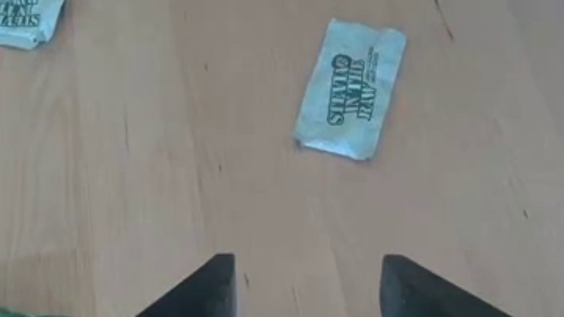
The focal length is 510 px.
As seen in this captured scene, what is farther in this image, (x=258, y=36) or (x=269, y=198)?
(x=258, y=36)

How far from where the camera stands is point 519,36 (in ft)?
0.720

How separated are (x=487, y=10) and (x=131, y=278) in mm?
184

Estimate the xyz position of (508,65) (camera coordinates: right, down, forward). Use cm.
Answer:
(9.1, -3.7, 21.5)

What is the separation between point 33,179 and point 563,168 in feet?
0.695

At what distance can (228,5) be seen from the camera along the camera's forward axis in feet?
0.771

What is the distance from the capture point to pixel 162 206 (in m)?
0.202

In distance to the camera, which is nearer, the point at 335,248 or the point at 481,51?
the point at 335,248

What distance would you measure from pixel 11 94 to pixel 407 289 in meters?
0.206

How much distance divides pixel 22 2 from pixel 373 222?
19.4 cm

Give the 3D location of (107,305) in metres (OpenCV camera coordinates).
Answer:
(-0.068, 0.057, 0.188)

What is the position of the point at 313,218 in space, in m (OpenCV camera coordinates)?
(0.012, 0.024, 0.196)

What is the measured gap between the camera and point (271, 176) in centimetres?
20.4

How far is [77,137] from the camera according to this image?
0.216 m

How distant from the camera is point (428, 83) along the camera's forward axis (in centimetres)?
21.4

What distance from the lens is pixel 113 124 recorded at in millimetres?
217

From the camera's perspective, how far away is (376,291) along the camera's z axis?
185mm

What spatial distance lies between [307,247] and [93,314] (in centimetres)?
8.6

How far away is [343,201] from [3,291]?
0.140 metres

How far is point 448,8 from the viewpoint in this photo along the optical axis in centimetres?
22.7

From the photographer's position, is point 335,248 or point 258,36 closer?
point 335,248
